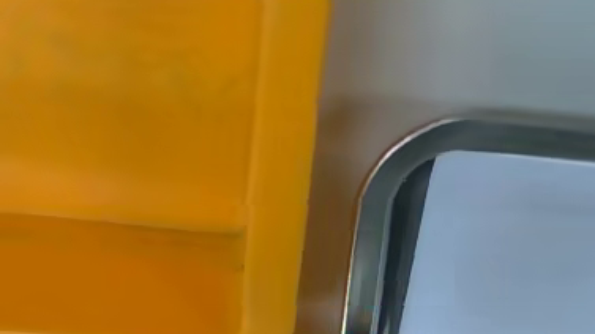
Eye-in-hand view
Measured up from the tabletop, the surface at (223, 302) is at 0.042 m.
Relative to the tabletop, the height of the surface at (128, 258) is 0.018 m.
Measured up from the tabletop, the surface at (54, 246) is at 0.017 m.
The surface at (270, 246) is 0.067 m above the tabletop.
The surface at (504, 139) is 0.030 m above the tabletop.
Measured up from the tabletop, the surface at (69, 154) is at 0.000 m.
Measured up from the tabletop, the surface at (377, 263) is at 0.027 m.
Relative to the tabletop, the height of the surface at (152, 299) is 0.042 m.
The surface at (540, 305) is 0.000 m above the tabletop.
